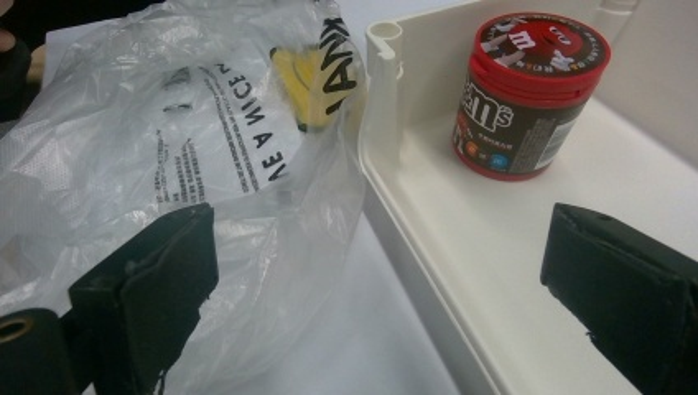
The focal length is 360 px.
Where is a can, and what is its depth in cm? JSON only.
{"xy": [542, 55], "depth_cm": 17.1}
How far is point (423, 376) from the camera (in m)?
0.157
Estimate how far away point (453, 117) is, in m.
0.255
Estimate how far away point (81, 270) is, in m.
0.160
